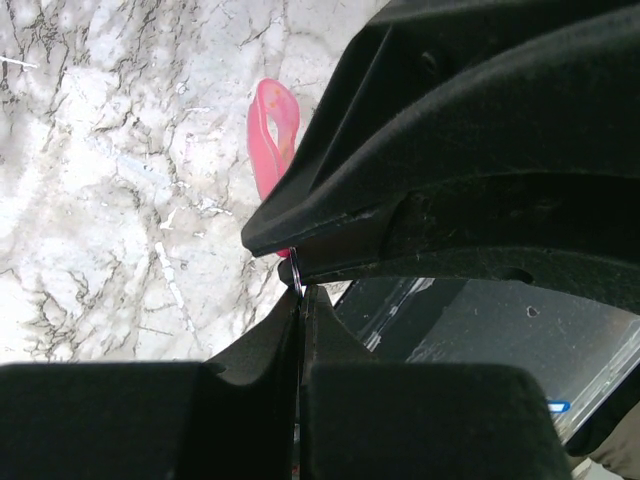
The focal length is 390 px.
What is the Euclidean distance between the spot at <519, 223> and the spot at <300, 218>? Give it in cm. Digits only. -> 5.4
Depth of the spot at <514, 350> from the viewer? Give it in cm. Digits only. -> 52.3
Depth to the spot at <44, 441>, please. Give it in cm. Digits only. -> 2.9
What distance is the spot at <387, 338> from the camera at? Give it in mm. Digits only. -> 429
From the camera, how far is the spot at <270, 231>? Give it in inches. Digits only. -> 4.7
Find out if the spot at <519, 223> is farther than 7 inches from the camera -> nope
